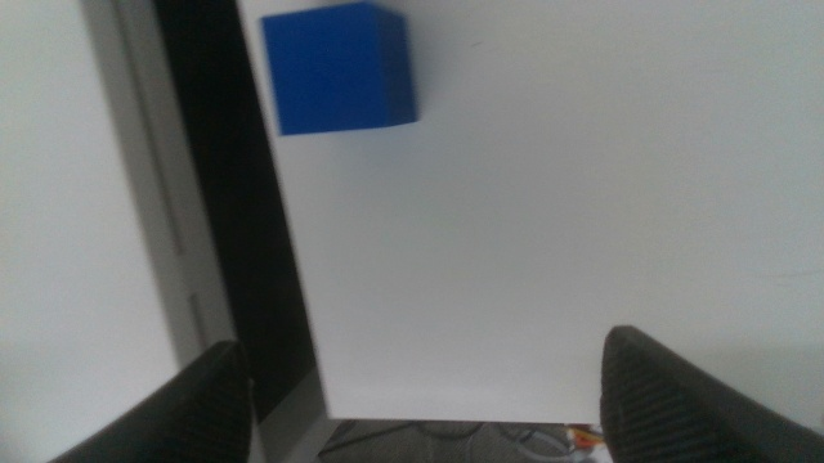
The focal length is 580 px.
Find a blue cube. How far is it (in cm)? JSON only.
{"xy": [337, 68], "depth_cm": 23.2}
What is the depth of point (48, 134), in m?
0.326
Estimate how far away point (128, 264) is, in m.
0.334
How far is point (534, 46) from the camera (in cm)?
25.3
